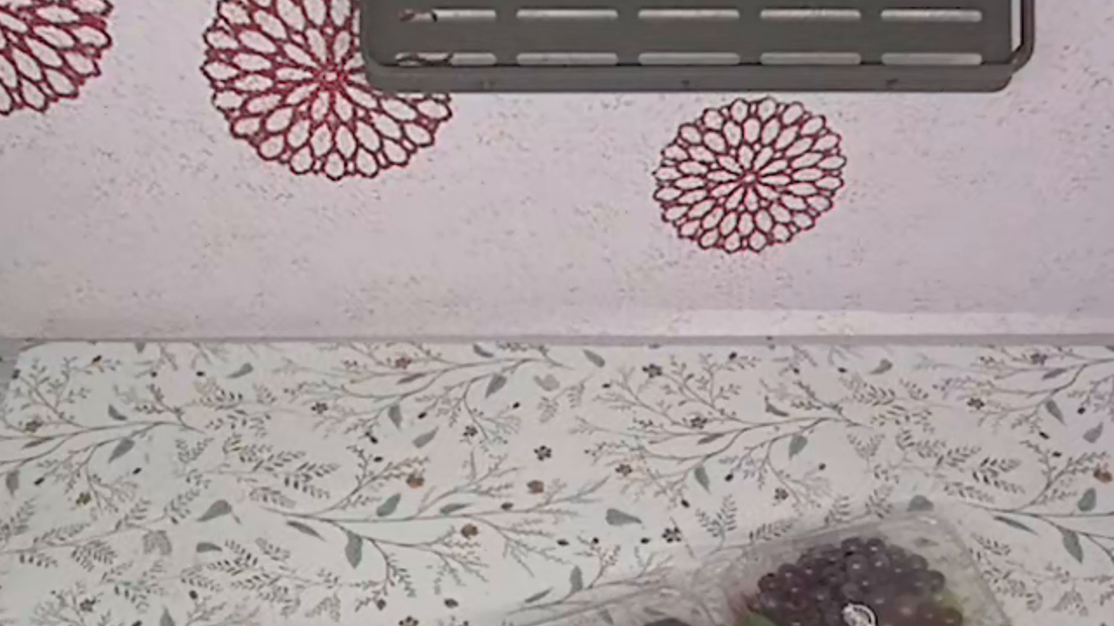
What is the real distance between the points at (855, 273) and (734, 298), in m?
0.116
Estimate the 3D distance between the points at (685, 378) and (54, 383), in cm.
59.2
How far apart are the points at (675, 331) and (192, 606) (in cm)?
53.8
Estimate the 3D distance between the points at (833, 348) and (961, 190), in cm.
18.4
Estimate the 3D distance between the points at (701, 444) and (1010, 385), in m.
0.308
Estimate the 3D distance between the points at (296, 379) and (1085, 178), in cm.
73.9
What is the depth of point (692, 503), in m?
1.126
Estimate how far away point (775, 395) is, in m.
1.203
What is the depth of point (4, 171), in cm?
112.0
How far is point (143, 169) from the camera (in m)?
1.128
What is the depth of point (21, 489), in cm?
113.1
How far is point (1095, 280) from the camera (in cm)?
123.9
